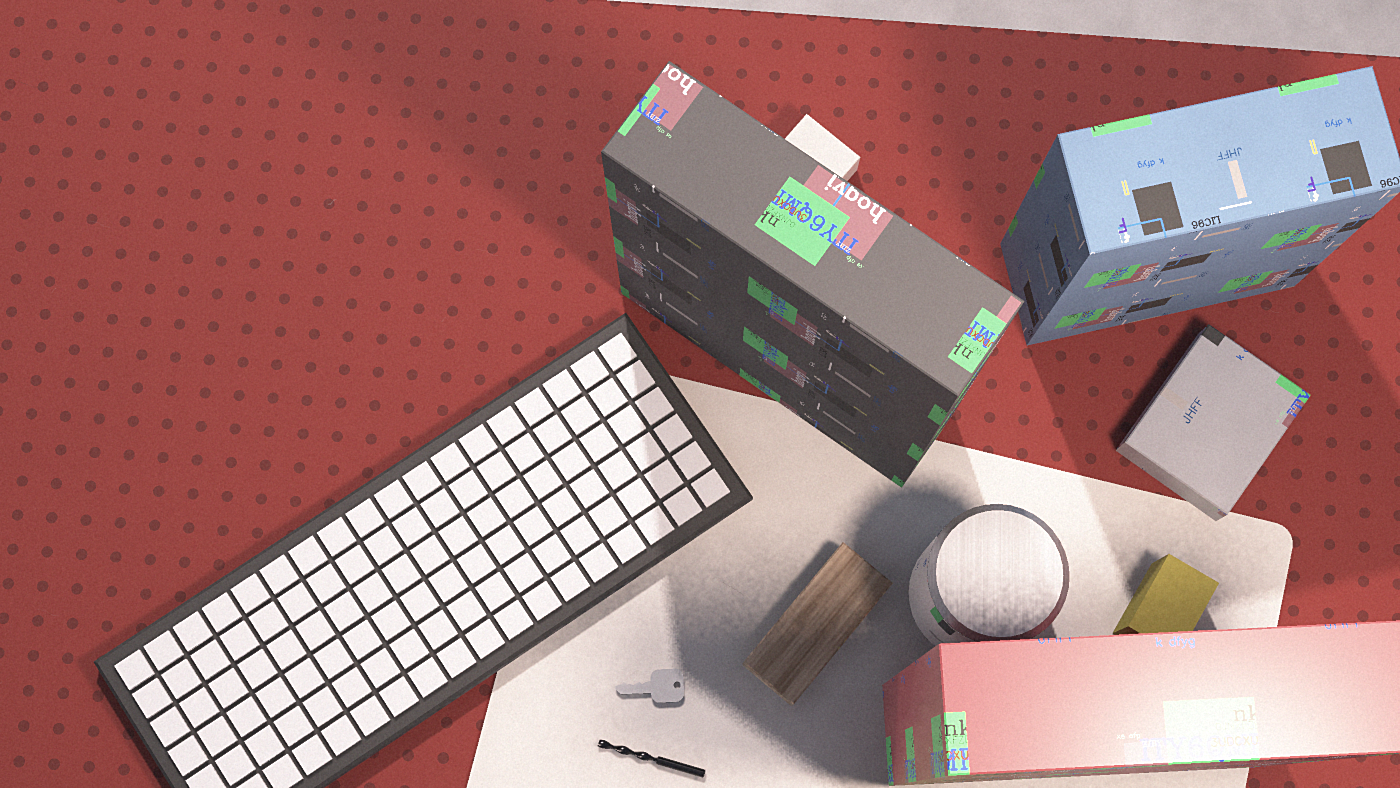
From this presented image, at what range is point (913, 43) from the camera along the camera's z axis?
129.4cm

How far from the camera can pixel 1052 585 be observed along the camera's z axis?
1119mm

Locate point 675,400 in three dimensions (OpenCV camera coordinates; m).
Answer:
(-0.014, 0.004, 1.236)

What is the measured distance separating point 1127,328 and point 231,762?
0.57 m

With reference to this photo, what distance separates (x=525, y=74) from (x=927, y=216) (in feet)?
0.83

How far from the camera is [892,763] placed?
117.8 cm

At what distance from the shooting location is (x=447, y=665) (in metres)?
1.20

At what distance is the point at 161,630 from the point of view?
47.63 inches

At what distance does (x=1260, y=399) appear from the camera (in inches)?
48.05

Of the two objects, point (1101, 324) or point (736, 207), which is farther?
point (1101, 324)

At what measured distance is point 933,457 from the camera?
1.24 meters

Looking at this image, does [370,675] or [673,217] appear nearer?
[673,217]

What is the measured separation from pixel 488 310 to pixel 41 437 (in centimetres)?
26.7

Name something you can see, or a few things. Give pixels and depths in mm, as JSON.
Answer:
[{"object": "keyboard", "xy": [428, 575], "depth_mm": 1216}, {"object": "can", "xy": [989, 578], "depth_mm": 1120}]

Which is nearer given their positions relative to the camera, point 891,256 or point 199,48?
point 891,256

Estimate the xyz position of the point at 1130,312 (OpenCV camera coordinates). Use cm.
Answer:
(24.5, -4.6, 122.8)

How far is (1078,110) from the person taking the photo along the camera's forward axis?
128.6 centimetres

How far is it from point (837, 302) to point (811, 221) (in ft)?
0.13
